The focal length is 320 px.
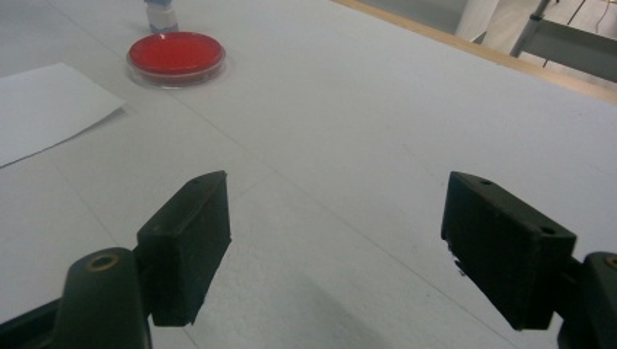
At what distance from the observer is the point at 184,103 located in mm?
240

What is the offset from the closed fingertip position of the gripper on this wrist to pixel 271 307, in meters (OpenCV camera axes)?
(-0.025, 0.052, 0.025)

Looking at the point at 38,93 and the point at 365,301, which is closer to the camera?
the point at 365,301

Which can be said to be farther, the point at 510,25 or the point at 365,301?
the point at 510,25

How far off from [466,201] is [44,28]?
1.315 ft

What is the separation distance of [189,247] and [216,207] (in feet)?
0.060

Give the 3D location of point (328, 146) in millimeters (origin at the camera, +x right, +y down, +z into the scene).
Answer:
(14, -19, 220)

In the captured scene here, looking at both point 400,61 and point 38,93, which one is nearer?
point 38,93

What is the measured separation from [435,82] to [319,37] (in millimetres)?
137

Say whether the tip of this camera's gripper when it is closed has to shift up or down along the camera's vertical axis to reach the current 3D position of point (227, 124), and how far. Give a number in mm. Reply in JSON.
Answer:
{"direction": "up", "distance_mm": 42}

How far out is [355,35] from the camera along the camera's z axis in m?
0.364

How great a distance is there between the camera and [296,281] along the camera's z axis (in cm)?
14.7

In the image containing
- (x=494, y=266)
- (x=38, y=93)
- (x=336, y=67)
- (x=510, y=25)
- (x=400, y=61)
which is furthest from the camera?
(x=510, y=25)

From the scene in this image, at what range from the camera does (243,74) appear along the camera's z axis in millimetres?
278

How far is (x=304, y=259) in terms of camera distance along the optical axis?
0.512 ft

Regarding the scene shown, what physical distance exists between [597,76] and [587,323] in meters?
1.799

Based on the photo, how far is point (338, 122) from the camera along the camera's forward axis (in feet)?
0.790

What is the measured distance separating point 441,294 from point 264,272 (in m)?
0.085

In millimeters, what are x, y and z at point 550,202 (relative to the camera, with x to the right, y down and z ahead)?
(155, 18, 200)

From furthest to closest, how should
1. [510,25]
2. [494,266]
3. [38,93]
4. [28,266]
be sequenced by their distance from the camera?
1. [510,25]
2. [38,93]
3. [28,266]
4. [494,266]

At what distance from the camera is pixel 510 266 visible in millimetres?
73

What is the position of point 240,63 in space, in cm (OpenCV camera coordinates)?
(-6.2, -10.3, 29.4)

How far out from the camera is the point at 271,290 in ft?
0.470

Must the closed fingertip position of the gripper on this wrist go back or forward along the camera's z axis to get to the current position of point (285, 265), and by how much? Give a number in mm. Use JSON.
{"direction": "forward", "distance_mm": 41}

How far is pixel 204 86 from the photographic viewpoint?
260mm

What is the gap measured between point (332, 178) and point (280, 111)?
0.078 metres

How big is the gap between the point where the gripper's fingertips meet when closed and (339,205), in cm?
7.2
